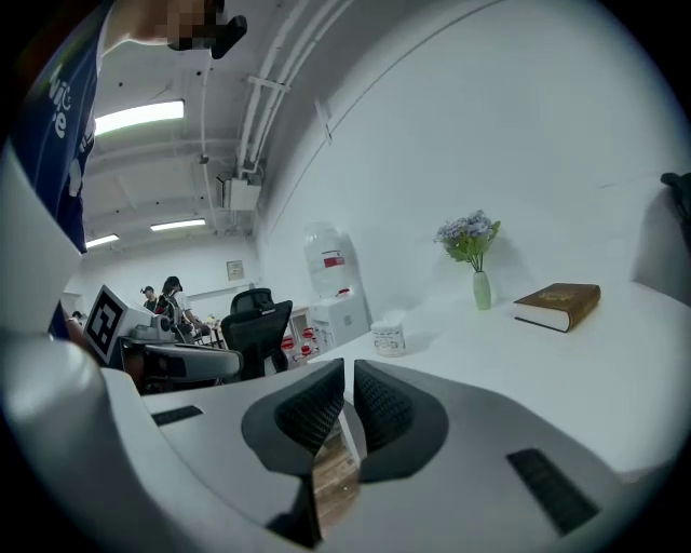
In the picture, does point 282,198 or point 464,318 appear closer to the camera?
point 464,318

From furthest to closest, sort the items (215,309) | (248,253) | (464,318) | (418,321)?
(248,253) → (215,309) → (418,321) → (464,318)

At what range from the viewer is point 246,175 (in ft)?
7.497

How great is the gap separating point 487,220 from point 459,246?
0.132 meters

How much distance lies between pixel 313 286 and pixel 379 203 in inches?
27.77

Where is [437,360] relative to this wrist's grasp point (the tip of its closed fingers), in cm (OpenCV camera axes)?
(18.9, 11.5, 18.6)

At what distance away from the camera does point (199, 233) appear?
382.4 cm

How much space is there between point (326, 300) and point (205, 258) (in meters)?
5.119

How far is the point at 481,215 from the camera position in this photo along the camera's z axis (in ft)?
1.432

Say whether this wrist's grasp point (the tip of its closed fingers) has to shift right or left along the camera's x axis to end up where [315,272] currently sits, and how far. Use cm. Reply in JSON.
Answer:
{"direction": "left", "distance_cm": 22.0}

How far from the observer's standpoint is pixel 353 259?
1174mm

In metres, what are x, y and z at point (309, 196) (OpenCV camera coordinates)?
(-0.414, -0.859, 1.564)

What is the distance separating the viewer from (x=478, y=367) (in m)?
0.223

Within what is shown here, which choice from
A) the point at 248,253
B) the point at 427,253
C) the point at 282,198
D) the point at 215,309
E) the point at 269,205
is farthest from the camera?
the point at 248,253

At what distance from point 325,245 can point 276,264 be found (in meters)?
2.247

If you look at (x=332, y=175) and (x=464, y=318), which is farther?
(x=332, y=175)

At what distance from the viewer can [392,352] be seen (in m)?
0.349

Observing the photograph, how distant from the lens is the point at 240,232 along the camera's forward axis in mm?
4652

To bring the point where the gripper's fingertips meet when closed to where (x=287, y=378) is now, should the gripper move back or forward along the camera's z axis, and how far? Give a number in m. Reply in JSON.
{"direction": "back", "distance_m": 0.028}

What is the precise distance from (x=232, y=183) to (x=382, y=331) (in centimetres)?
326.1

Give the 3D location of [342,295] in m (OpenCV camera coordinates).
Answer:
(-0.044, 0.117, 1.123)

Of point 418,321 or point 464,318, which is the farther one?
point 418,321

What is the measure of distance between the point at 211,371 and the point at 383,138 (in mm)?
1174

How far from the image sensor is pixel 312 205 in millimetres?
1540

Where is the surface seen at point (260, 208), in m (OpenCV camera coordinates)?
(-2.109, -1.663, 3.444)

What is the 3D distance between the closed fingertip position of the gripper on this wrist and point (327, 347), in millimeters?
1041

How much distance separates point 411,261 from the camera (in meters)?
0.814
